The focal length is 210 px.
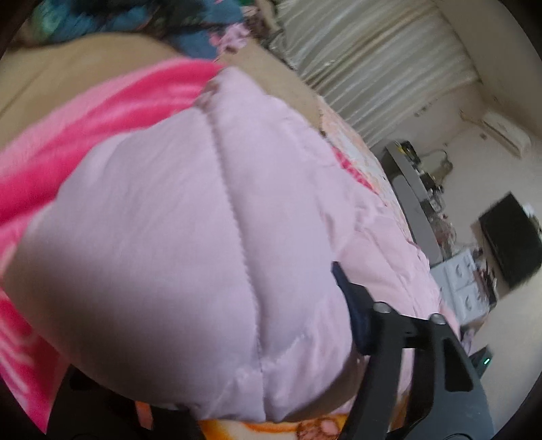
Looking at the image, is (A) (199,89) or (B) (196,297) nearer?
(B) (196,297)

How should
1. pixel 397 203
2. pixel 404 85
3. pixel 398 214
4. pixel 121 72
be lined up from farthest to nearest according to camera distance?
pixel 404 85
pixel 397 203
pixel 398 214
pixel 121 72

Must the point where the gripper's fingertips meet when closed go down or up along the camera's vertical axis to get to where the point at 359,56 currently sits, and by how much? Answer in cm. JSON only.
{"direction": "up", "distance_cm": 180.5}

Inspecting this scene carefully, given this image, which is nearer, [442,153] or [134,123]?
[134,123]

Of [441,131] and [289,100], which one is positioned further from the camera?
[441,131]

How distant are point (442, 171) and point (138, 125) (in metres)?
2.852

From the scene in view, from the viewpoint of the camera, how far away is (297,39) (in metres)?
1.721

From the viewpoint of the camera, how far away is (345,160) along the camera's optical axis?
1.628 ft

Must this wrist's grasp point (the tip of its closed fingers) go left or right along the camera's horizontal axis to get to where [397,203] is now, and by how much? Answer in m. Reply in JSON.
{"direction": "right", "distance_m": 0.732}

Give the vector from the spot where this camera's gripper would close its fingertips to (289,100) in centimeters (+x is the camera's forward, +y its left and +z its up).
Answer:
(52.7, -6.7, 44.4)

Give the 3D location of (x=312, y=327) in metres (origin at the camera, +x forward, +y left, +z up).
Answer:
(0.070, -0.016, -0.043)

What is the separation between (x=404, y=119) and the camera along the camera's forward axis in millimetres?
2043

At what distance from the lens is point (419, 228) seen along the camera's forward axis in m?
1.465

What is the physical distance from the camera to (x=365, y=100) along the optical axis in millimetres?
2049

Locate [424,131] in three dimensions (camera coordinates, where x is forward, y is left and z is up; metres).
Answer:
(2.110, -2.115, 1.146)

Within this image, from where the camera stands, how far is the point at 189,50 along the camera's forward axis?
35.4 centimetres

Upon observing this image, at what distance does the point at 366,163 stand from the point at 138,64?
0.987 m

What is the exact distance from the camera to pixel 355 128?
2343 millimetres

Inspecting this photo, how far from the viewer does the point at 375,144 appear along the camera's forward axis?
7.837 ft

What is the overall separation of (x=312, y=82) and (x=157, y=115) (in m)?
2.375

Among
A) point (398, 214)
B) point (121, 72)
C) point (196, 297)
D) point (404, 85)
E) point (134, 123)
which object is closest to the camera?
point (196, 297)

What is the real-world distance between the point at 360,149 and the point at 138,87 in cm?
116.6

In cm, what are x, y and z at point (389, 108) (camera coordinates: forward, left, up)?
(203.2, -146.7, 133.0)

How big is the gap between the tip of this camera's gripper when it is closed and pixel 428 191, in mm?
2491

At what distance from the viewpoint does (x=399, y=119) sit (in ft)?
6.790

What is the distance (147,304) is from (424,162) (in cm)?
311.0

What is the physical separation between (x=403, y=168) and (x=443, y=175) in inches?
22.55
